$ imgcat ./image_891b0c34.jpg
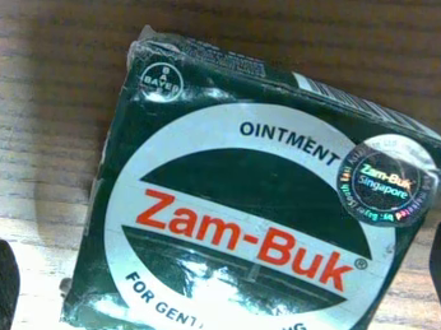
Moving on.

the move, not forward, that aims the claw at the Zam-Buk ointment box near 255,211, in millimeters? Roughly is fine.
You'd go 9 mm right and 18 mm up.
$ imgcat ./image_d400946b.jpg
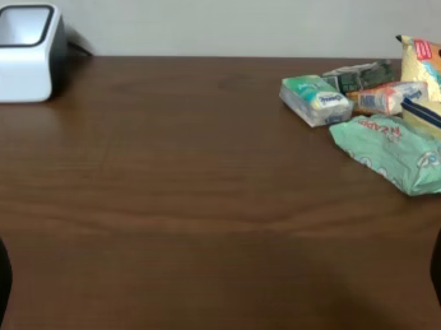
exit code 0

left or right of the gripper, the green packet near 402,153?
Easy: right.
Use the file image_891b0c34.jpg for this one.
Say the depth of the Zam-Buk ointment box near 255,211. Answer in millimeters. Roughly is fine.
Maybe 86 mm.
